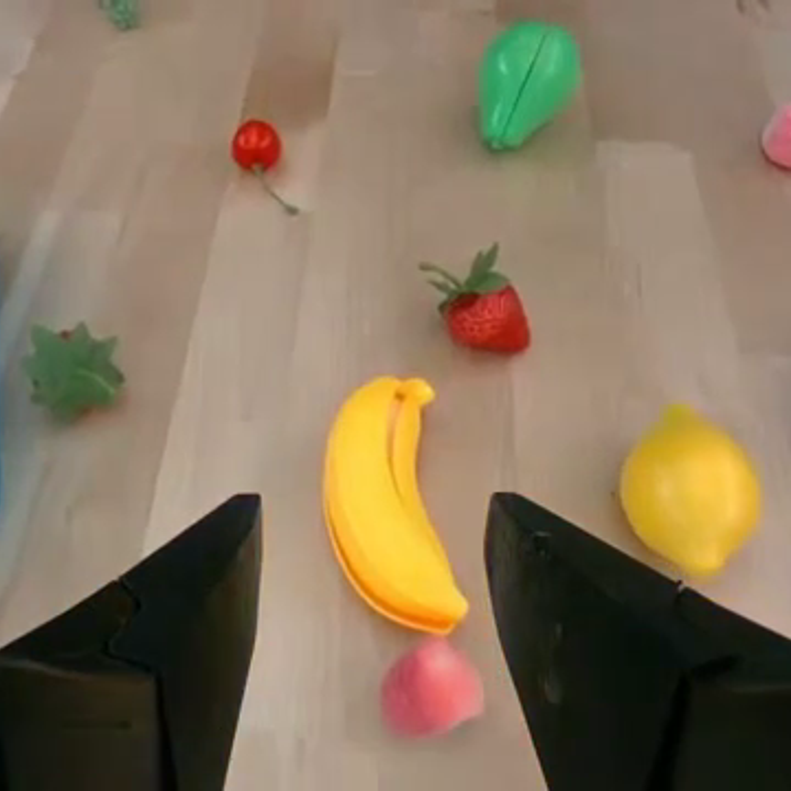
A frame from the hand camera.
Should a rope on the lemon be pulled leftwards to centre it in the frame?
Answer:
yes
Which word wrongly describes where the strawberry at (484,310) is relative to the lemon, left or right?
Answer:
right
